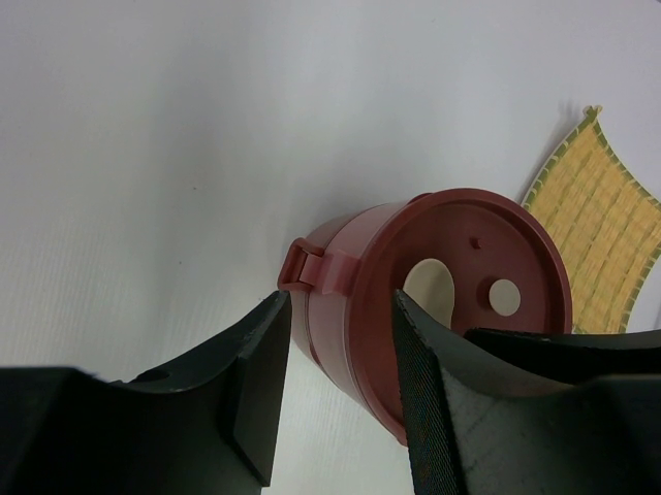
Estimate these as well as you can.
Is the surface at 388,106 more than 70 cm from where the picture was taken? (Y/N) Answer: N
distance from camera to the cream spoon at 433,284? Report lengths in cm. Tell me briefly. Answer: Estimated at 20.5 cm.
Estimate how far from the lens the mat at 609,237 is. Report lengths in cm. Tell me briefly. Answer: About 48.7 cm.
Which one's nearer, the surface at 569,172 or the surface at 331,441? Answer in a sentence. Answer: The surface at 331,441 is nearer.
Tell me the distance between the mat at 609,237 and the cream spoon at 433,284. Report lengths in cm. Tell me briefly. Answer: 40.2 cm
